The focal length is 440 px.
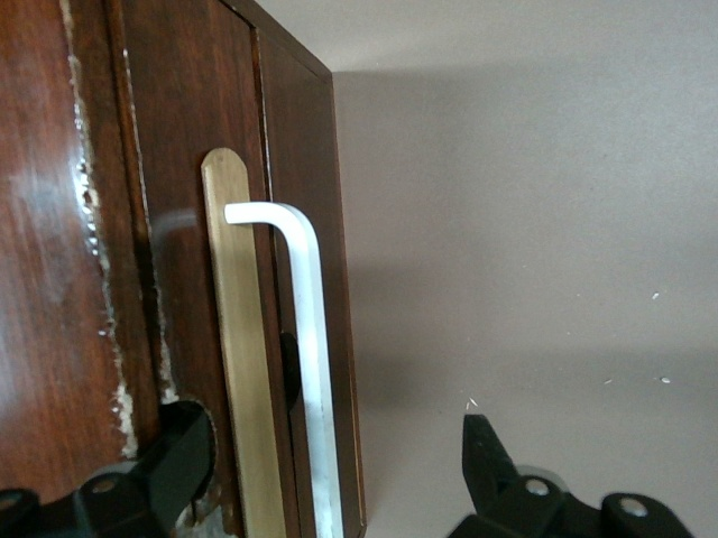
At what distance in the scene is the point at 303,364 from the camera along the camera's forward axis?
16.2 centimetres

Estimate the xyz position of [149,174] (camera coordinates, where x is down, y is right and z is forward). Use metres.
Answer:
(-0.029, -0.063, 0.127)

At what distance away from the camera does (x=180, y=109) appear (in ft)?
0.467

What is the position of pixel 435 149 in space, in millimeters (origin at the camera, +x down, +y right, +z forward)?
(-83, 49, 291)

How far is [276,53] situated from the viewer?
0.703 ft

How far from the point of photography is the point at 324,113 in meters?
0.282

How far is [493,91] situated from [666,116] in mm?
101

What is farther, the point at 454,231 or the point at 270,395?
the point at 454,231

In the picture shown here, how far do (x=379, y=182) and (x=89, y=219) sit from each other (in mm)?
216

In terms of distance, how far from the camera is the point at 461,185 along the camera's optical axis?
28.9cm

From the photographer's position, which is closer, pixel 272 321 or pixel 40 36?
pixel 40 36

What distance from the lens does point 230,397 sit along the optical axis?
0.160 m

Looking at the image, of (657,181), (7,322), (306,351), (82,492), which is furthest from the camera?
(657,181)

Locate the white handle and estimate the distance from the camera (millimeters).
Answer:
(314, 369), 160 millimeters

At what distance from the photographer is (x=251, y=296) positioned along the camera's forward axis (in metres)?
0.175

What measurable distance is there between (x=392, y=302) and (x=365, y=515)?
17.3 centimetres

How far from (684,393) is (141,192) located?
12.53 inches

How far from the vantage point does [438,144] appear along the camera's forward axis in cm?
29.0
